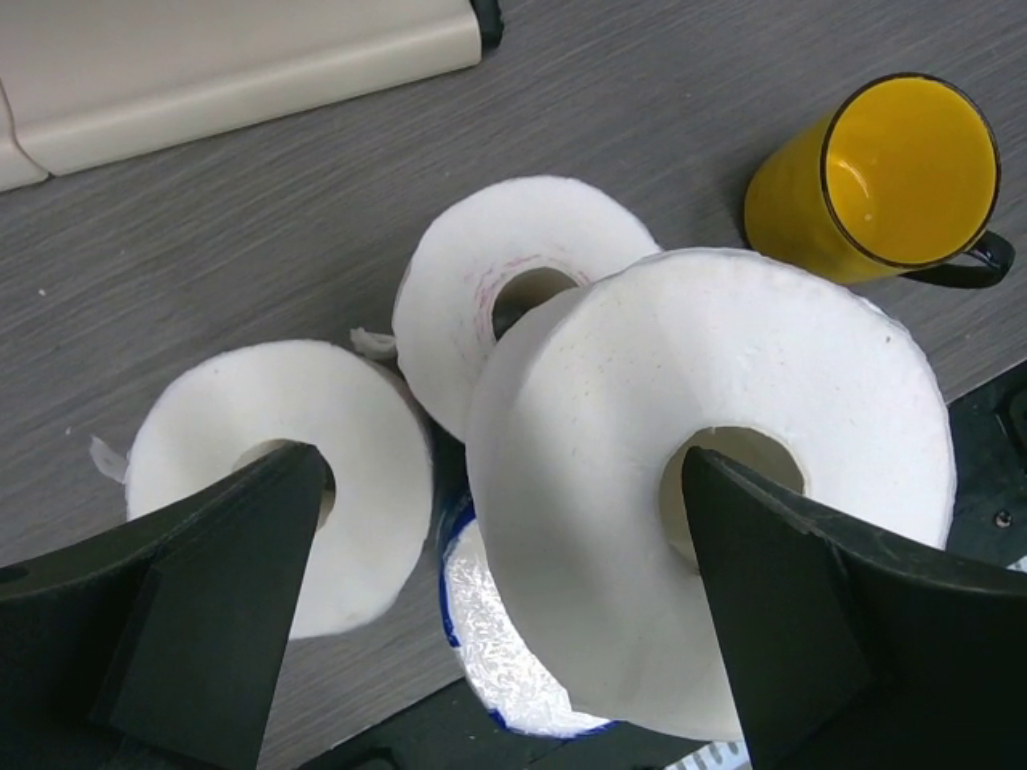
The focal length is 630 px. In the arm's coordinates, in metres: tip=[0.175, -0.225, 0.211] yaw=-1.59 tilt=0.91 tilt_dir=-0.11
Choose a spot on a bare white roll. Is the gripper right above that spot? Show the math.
Bare white roll: pixel (700, 340)
Where the gripper would land: (500, 465)
Gap right in the image ≈ 0.040 m
Gap up in the image ≈ 0.028 m
Image right, in the arm's axes = (cos(yaw), sin(yaw)) = (cos(-1.59), sin(-1.59)) = (-0.019, -1.000)
Image up, in the arm's axes = (-sin(yaw), cos(yaw)) = (1.000, -0.019)
Move = gap right × image right + gap up × image up = 0.040 × (-0.019, -1.000) + 0.028 × (1.000, -0.019) = (0.027, -0.041) m
Target = tip + move = (0.175, -0.225) + (0.027, -0.041) = (0.202, -0.266) m
Length of the move = √(0.027² + (-0.041)²) = 0.049 m
Lined up (within 0.02 m)? 0.049 ≥ 0.02, so no
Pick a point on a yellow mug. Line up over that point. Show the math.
Yellow mug: pixel (886, 191)
Where the gripper would land: (500, 465)
Gap right in the image ≈ 0.231 m
Gap up in the image ≈ 0.132 m
Image right, in the arm's axes = (cos(yaw), sin(yaw)) = (cos(-1.59), sin(-1.59)) = (-0.019, -1.000)
Image up, in the arm's axes = (-sin(yaw), cos(yaw)) = (1.000, -0.019)
Move = gap right × image right + gap up × image up = 0.231 × (-0.019, -1.000) + 0.132 × (1.000, -0.019) = (0.128, -0.234) m
Target = tip + move = (0.175, -0.225) + (0.128, -0.234) = (0.303, -0.459) m
Length of the move = √(0.128² + (-0.234)²) = 0.267 m
Lined up before the move (within 0.02 m)? 0.267 ≥ 0.02, so no
